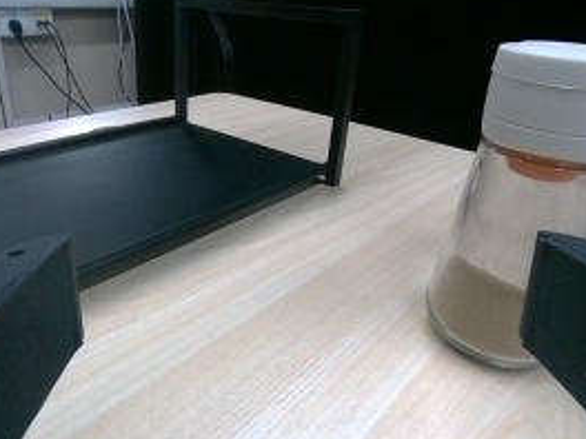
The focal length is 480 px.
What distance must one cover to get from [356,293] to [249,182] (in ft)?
0.46

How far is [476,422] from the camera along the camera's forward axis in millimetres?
184

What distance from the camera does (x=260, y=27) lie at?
1368 millimetres

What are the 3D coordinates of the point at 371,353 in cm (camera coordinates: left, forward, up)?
(-3.4, 21.3, -5.9)

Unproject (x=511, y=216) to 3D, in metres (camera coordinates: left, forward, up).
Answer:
(-0.083, 0.188, 0.001)

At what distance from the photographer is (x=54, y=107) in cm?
160.0

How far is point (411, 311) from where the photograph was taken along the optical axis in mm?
245

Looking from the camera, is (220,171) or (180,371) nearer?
(180,371)

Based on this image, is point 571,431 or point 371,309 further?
point 371,309

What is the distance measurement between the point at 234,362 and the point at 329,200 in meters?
0.19

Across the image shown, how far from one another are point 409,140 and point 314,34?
2.742 feet

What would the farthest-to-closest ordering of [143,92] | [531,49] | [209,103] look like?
[143,92], [209,103], [531,49]

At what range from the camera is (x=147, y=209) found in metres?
0.31

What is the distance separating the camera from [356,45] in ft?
1.11

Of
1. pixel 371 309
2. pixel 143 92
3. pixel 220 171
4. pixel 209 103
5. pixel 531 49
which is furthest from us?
pixel 143 92

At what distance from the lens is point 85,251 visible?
259 mm

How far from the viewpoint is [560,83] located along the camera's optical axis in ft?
0.53

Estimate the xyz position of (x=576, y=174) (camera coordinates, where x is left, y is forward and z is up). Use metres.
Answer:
(-0.099, 0.175, 0.016)

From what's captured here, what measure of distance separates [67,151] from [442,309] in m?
0.33

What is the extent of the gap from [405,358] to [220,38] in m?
1.37

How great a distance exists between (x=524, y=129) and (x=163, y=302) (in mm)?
173

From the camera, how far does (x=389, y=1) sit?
3.741ft
